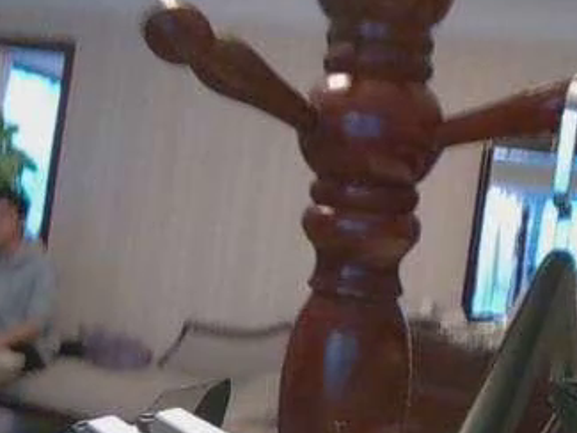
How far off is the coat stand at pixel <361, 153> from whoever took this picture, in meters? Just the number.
0.397
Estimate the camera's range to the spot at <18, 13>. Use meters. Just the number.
4.293
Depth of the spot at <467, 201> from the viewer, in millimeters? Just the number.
3328
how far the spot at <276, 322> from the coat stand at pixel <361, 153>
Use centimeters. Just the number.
331.8
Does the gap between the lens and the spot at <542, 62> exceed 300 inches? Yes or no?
No.
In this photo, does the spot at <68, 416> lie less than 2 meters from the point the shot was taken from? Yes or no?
No.
